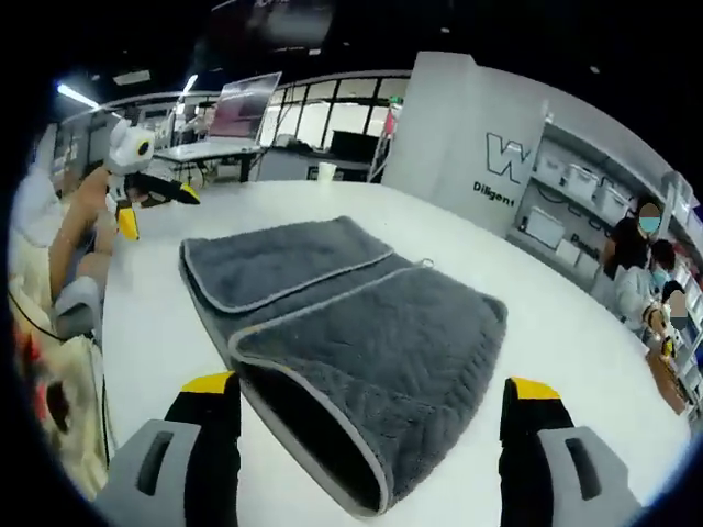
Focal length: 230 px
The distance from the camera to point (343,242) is 38.8 centimeters.
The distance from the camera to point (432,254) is 48.2 centimeters.
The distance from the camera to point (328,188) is 81.6 centimeters.
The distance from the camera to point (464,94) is 194.0 centimeters.
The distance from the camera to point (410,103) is 228.6 centimeters.
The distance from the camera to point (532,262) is 72.2 centimeters.
